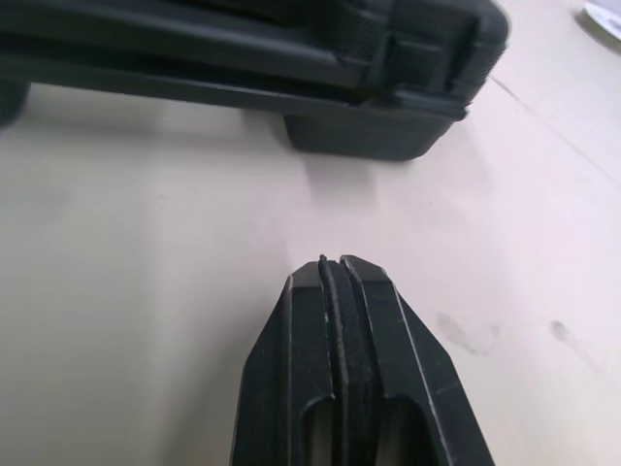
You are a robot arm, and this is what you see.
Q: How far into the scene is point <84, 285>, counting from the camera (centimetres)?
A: 9.5 centimetres.
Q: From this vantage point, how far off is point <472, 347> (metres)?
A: 0.121 metres.
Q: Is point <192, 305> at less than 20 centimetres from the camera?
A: Yes.
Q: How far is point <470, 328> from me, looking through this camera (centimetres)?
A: 12.5 centimetres.
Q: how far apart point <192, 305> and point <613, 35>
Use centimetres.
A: 51.5 centimetres.
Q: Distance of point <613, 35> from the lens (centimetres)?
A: 39.5 centimetres.
